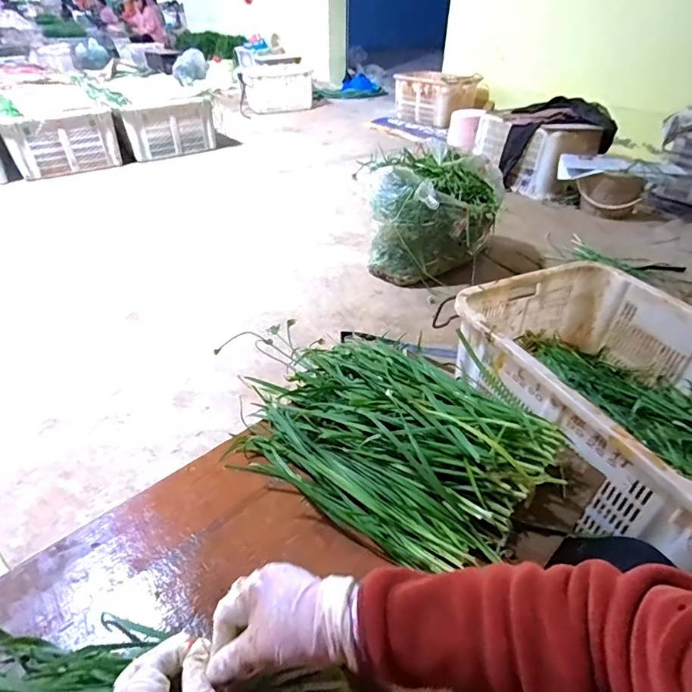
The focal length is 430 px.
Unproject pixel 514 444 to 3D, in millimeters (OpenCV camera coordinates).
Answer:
(226, 133, 583)

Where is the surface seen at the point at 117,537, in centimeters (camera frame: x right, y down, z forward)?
(-29.3, 24.5, 55.7)

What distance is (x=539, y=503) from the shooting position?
1.949ft

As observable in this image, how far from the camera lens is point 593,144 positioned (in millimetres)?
2223

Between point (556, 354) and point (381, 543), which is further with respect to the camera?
point (556, 354)

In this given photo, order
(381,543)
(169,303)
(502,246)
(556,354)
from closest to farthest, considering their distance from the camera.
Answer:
1. (381,543)
2. (556,354)
3. (169,303)
4. (502,246)

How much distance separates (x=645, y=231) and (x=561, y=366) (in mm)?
1555

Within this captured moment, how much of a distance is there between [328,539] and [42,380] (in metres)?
1.202

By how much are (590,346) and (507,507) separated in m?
0.834

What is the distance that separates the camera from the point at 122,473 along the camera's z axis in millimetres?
1049

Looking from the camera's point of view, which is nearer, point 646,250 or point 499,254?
point 499,254

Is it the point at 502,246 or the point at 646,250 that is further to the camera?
the point at 646,250

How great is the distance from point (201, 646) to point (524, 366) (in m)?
0.679

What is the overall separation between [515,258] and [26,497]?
1866mm

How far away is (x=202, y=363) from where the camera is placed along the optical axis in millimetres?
1379

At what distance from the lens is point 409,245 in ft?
5.400

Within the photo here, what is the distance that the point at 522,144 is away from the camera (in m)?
2.415

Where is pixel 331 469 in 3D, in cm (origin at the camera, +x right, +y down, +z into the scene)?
(-1.9, 17.0, 60.0)

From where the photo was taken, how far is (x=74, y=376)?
1.356m

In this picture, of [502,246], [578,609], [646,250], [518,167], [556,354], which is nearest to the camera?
[578,609]

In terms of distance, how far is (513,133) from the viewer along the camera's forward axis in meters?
2.413

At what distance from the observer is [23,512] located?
980mm

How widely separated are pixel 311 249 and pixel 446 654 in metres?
1.830
